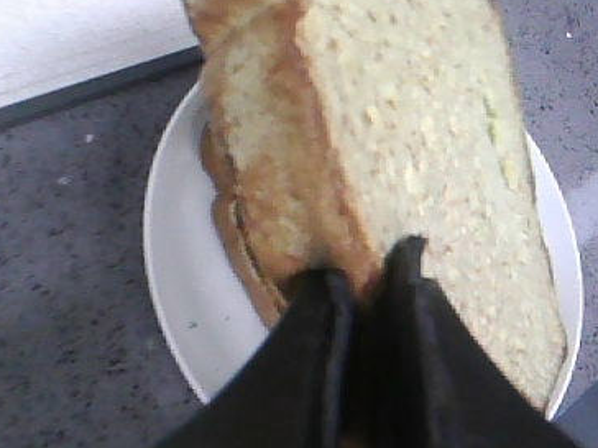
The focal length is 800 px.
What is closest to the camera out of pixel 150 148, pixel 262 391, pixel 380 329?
pixel 262 391

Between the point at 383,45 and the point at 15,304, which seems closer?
the point at 383,45

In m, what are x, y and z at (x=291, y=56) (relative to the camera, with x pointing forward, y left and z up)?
(0.116, 0.001, 0.024)

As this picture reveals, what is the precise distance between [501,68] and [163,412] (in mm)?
163

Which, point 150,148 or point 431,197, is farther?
point 150,148

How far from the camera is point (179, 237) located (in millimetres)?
288

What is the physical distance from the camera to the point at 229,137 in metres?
0.12

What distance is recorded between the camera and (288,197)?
4.77 inches

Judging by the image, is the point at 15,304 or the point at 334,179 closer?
the point at 334,179

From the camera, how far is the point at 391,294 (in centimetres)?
11.6

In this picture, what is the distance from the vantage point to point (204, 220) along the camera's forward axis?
0.971 ft

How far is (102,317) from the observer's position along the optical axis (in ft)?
0.91

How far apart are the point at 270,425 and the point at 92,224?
0.709ft

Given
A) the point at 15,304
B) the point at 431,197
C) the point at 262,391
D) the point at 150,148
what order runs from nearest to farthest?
1. the point at 262,391
2. the point at 431,197
3. the point at 15,304
4. the point at 150,148

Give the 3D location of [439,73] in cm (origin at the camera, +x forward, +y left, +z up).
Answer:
(15.4, -2.7, 2.9)

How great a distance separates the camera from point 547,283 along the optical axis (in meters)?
0.19

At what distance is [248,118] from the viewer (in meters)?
0.12

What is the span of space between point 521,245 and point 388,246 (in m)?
0.07

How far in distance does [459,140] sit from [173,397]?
0.16 meters

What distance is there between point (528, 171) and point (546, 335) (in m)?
0.04

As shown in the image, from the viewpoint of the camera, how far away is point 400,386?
10.3 centimetres

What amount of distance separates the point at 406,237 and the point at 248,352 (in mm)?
166

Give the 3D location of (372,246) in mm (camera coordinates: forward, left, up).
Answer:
(121, -11, -3)
